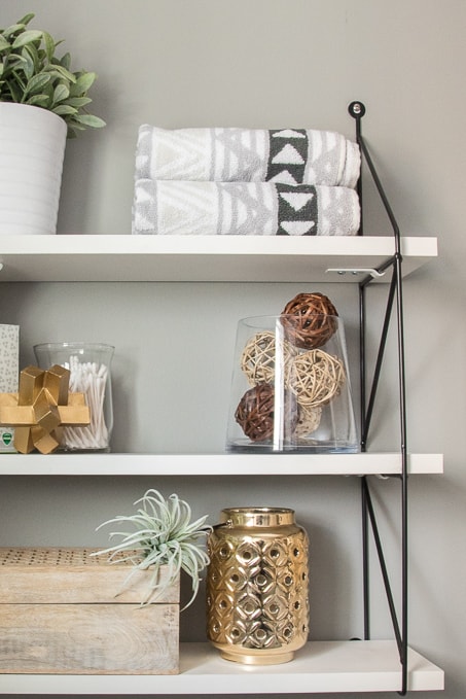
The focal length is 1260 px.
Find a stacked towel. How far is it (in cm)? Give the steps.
Pixel: (244, 182)
Endpoints: (135, 180), (355, 184)
Span in pixels = √((355 - 135)² + (184 - 180)²) = 220 px
Physical span ≈ 20.1 cm
Distance from the camera = focal length × physical span / span in pixels = 1260 × 20.1 / 220 = 115.1 cm
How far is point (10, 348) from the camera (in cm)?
117.3
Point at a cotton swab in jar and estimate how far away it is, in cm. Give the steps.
Pixel: (95, 400)
Endpoints: (87, 448), (88, 361)
Span in pixels = √((88 - 87)² + (448 - 361)²) = 87 px
Physical span ≈ 7.9 cm
Distance from the camera = focal length × physical span / span in pixels = 1260 × 7.9 / 87 = 114.4 cm
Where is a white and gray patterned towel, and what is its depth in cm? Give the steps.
Pixel: (244, 208)
Endpoints: (133, 206), (359, 212)
Span in pixels = √((359 - 133)² + (212 - 206)²) = 226 px
Physical span ≈ 20.4 cm
Distance from the camera = focal length × physical span / span in pixels = 1260 × 20.4 / 226 = 113.7 cm
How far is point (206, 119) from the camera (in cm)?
126.4
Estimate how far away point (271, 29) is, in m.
1.279
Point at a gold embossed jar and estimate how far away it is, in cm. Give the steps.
Pixel: (258, 586)
Endpoints: (258, 508), (258, 664)
Span in pixels = 664 - 508 = 156 px
Physical span ≈ 13.6 cm
Distance from the camera = focal length × physical span / span in pixels = 1260 × 13.6 / 156 = 109.8 cm
